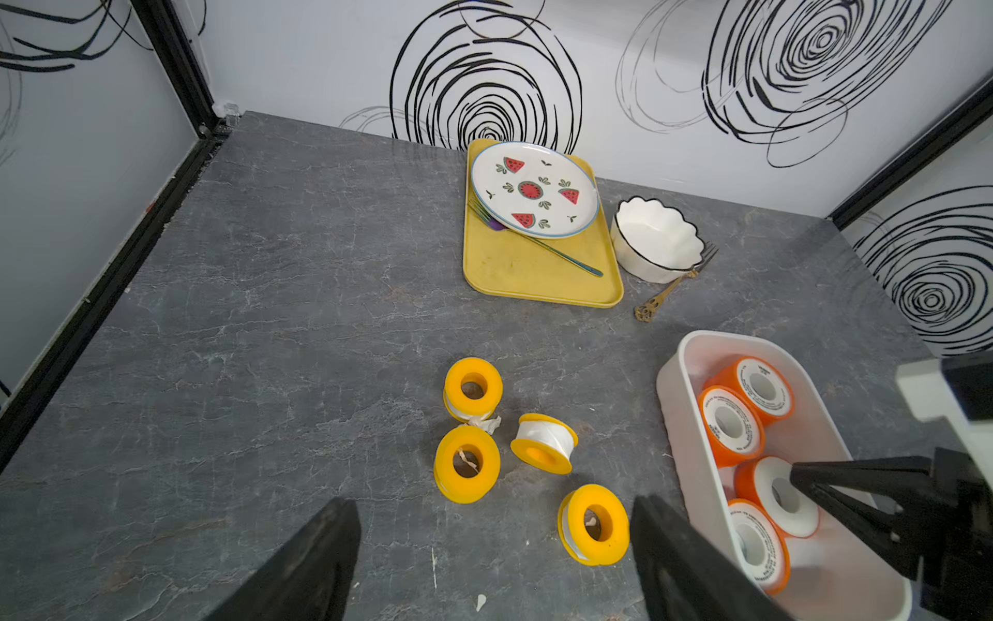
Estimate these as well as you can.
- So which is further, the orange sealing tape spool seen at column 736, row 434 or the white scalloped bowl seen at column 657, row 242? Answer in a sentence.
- Looking at the orange sealing tape spool seen at column 736, row 434 and the white scalloped bowl seen at column 657, row 242, the one further back is the white scalloped bowl.
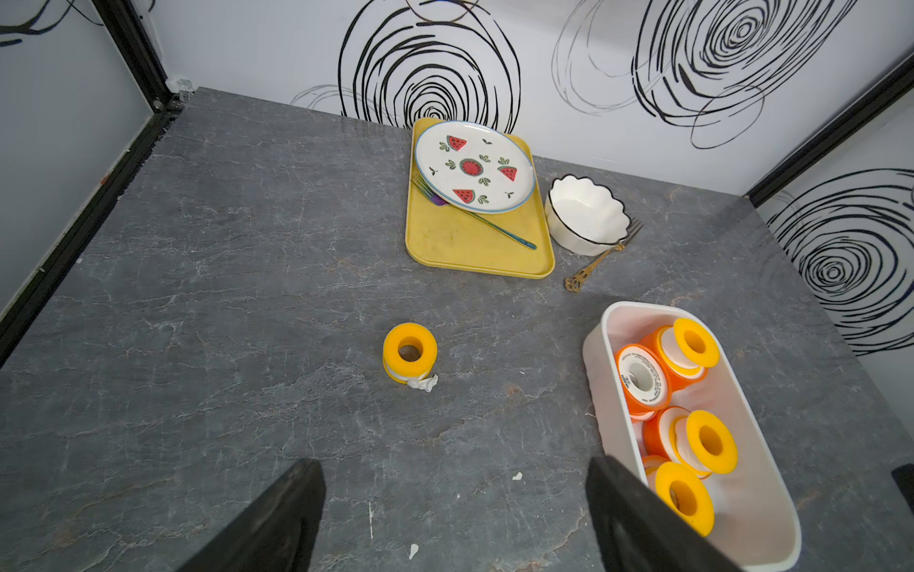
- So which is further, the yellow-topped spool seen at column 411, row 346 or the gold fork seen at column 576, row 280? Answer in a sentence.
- Looking at the yellow-topped spool seen at column 411, row 346 and the gold fork seen at column 576, row 280, the one further back is the gold fork.
